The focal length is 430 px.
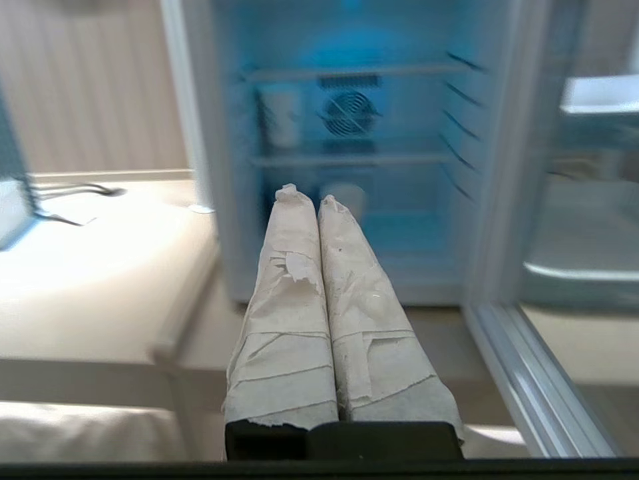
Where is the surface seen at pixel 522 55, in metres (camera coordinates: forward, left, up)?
(0.425, -0.189, 0.173)

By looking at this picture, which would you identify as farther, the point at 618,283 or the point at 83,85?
the point at 83,85

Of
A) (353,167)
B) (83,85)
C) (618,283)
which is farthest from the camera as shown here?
(83,85)

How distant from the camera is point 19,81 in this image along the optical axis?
102.8 centimetres

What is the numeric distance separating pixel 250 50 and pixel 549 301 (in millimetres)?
556

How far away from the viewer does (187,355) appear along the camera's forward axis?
56.5 centimetres

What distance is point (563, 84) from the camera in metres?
0.415

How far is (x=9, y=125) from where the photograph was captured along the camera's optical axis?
835 mm

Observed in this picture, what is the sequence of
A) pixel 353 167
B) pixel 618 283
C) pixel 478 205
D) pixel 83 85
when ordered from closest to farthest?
pixel 478 205
pixel 618 283
pixel 353 167
pixel 83 85

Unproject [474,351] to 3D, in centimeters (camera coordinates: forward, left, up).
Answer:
(56.8, -19.5, -14.2)

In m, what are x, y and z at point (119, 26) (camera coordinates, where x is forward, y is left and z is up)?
(0.969, 0.467, 0.499)

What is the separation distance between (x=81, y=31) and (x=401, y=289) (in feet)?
3.117

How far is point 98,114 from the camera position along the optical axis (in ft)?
3.518

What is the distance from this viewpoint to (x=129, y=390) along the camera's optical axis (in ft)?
1.900

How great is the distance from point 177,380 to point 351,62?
52.7 centimetres

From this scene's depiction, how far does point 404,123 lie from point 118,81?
2.433ft

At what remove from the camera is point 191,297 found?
0.638 m

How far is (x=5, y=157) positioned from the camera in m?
0.859

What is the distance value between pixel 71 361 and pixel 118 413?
0.304 meters

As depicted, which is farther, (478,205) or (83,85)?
(83,85)

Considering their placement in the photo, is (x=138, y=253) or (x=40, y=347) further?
(x=138, y=253)

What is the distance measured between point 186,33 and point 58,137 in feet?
2.794

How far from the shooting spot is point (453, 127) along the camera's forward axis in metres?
0.618
